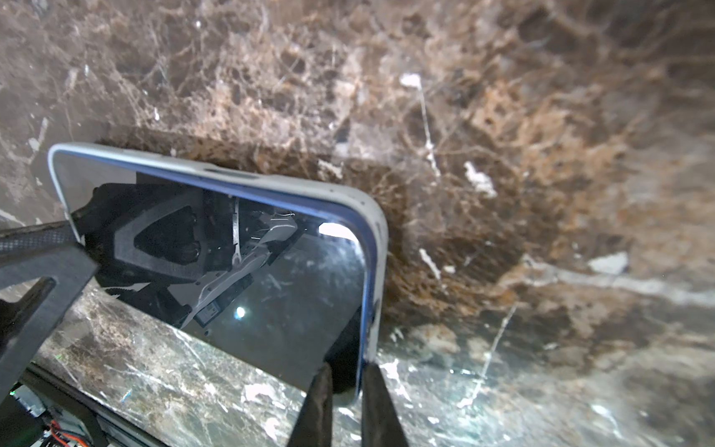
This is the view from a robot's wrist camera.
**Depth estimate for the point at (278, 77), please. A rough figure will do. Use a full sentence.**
The camera is separated from the point at (278, 77) by 8 cm.

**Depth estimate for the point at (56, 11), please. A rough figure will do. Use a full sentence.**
The camera is separated from the point at (56, 11) by 10 cm.

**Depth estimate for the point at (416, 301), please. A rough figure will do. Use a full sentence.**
The camera is separated from the point at (416, 301) by 9 cm.

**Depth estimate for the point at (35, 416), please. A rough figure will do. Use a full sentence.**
The camera is separated from the point at (35, 416) by 28 cm.

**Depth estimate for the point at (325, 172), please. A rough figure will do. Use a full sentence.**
The camera is separated from the point at (325, 172) by 9 cm.

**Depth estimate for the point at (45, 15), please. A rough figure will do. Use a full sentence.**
The camera is separated from the point at (45, 15) by 10 cm.

